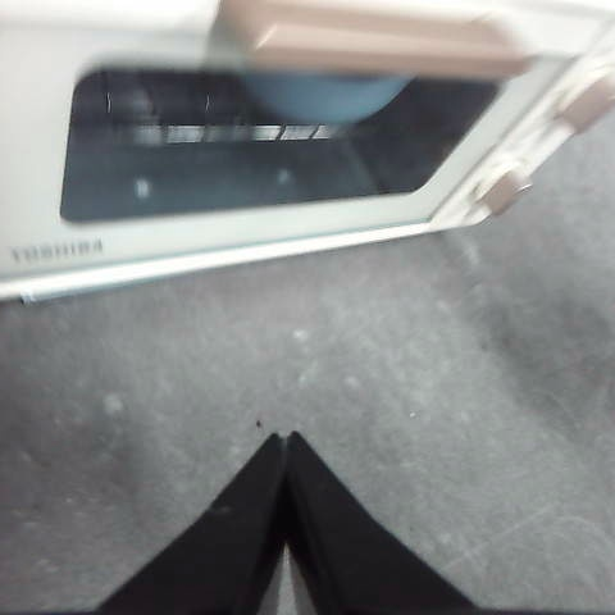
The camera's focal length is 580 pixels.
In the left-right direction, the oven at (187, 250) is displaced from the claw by 5.5 cm to the left.
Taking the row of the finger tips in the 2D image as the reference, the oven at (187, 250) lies above it.
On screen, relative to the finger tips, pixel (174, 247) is higher.
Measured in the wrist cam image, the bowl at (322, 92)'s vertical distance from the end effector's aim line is 7.0 cm up.
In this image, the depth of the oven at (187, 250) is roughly 32.0 cm.
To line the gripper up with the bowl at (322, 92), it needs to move 1.6 cm to the right.
